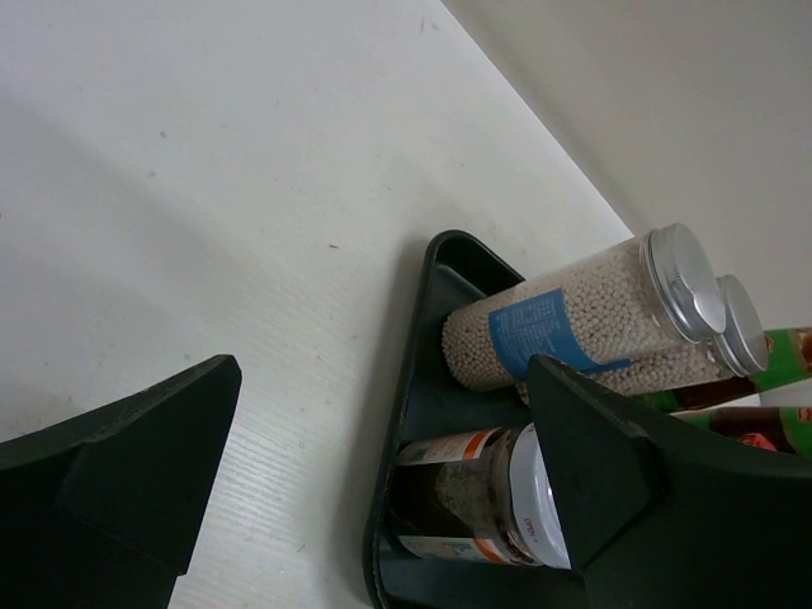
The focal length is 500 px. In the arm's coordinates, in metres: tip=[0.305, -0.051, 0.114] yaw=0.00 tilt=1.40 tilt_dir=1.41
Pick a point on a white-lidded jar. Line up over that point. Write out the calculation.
White-lidded jar: at (508, 503)
Going straight down, the gripper lands at: (229, 425)
Offset right in the picture ~ 0.086 m
Offset up in the picture ~ -0.033 m
Picture right, in the arm's axes = (cos(yaw), sin(yaw)) = (cos(0.00), sin(0.00)) = (1.000, 0.000)
Picture up, in the arm's axes = (-sin(yaw), cos(yaw)) = (0.000, 1.000)
Move = offset right * picture right + offset up * picture up = 0.086 * (1.000, 0.000) + (-0.033) * (0.000, 1.000) = (0.086, -0.033) m
New position = tip + move = (0.305, -0.051) + (0.086, -0.033) = (0.391, -0.084) m
Length of the move = sqrt(0.086**2 + (-0.033)**2) = 0.092 m
Lined up before the move (within 0.02 m)? 0.092 >= 0.02, so no
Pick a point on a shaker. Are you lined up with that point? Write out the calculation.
Shaker: at (571, 333)
Going straight down, the gripper lands at: (229, 425)
Offset right in the picture ~ 0.135 m
Offset up in the picture ~ 0.052 m
Picture right, in the arm's axes = (cos(yaw), sin(yaw)) = (cos(0.00), sin(0.00)) = (1.000, 0.000)
Picture up, in the arm's axes = (-sin(yaw), cos(yaw)) = (0.000, 1.000)
Move = offset right * picture right + offset up * picture up = 0.135 * (1.000, 0.000) + 0.052 * (0.000, 1.000) = (0.135, 0.052) m
New position = tip + move = (0.305, -0.051) + (0.135, 0.052) = (0.440, 0.001) m
Length of the move = sqrt(0.135**2 + 0.052**2) = 0.145 m
Lined up (within 0.02 m)? 0.145 >= 0.02, so no
